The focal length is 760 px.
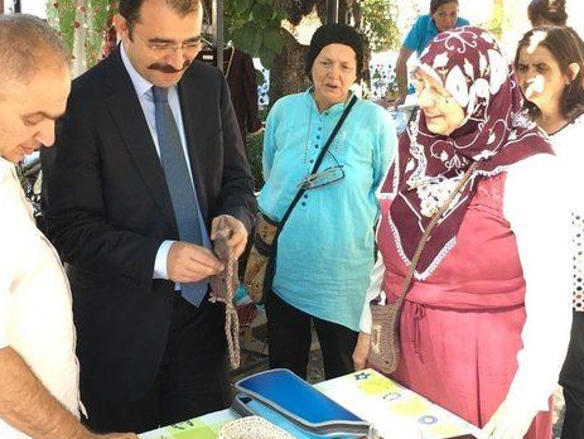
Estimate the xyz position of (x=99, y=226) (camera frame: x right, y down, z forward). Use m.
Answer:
(-0.56, 0.02, 2.21)

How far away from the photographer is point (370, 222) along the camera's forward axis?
3.20 m

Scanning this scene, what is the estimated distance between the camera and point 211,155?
8.10 feet

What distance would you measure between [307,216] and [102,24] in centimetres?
152

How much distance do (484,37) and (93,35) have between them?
231 cm

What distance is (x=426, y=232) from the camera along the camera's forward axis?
2119 mm

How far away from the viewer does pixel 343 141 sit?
3145 mm

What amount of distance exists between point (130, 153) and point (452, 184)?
3.05ft

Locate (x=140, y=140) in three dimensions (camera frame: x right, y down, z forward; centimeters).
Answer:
(-45, -23, 225)

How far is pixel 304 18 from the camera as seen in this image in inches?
234

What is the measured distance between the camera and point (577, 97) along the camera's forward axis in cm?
309

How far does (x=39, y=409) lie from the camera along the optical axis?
1525 mm

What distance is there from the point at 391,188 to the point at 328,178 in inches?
32.5

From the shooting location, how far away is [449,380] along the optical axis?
7.13 ft

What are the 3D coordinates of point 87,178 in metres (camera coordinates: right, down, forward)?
(-0.60, -0.12, 2.22)

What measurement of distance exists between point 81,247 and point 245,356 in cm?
254

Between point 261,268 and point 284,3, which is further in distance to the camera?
point 284,3

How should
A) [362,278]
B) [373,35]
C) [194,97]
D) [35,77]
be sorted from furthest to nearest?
[373,35] > [362,278] > [194,97] > [35,77]

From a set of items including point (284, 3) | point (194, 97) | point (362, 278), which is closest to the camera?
point (194, 97)

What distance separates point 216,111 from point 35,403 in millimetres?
1246

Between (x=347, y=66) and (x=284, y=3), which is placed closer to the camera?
(x=347, y=66)

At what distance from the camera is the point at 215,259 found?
7.07 feet

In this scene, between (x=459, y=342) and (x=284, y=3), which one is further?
(x=284, y=3)
